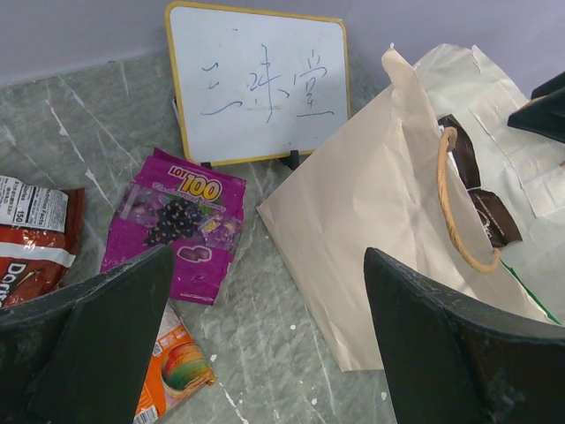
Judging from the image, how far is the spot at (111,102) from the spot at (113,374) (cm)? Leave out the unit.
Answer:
50.2
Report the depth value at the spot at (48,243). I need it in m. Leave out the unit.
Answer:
0.361
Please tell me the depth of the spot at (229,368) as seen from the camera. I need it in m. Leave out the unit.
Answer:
0.419
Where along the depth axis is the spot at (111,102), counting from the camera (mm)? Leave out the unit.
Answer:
506
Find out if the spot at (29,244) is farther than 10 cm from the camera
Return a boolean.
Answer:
True
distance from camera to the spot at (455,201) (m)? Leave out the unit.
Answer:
0.244
